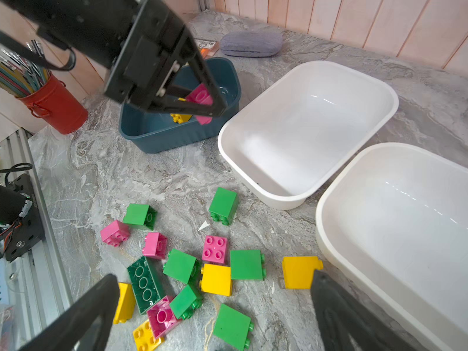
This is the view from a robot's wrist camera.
the yellow brick seen at column 127, row 300 above/below tool axis (wrist cam):
Down by 7.0 inches.
Euclidean distance to the green lego seen at column 224, row 204 from fingertips:
7.7 inches.
sideways move to the yellow lego seen at column 298, row 267:
Right by 4.1 inches.
the yellow brick seen at column 127, row 300 lateral side:
Left.
tool tip to the yellow brick seen at column 127, row 300 along axis:
4.0 inches.
